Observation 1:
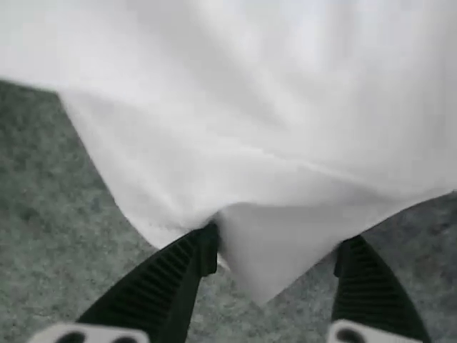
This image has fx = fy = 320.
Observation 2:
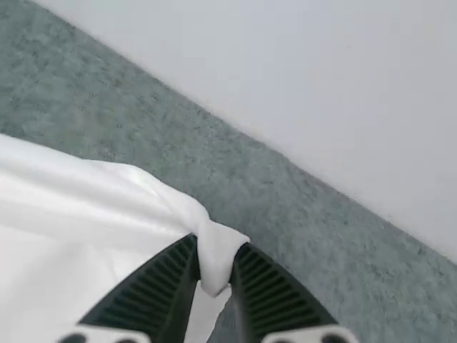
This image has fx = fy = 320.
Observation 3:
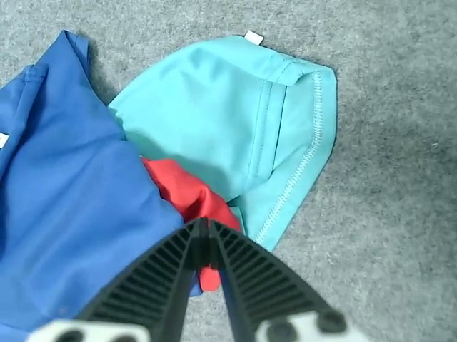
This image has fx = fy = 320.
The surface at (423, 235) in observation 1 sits 13 centimeters from the camera.
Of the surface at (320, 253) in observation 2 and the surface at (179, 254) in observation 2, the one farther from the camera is the surface at (320, 253) in observation 2.
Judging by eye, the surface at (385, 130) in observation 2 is 30 centimeters from the camera.
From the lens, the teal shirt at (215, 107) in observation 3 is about 22 centimeters away.
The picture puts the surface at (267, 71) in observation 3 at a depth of 21 centimeters.
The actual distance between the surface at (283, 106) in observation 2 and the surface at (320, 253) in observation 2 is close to 14 centimeters.
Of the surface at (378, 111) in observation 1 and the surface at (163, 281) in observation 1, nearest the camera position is the surface at (163, 281) in observation 1.
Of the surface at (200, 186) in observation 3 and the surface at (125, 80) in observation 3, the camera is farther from the surface at (125, 80) in observation 3.
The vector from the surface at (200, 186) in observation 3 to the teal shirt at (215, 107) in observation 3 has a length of 6 centimeters.
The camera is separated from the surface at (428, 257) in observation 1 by 14 centimeters.
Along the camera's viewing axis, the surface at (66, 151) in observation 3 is 21 centimeters out.
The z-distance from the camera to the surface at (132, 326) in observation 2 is 8 centimeters.
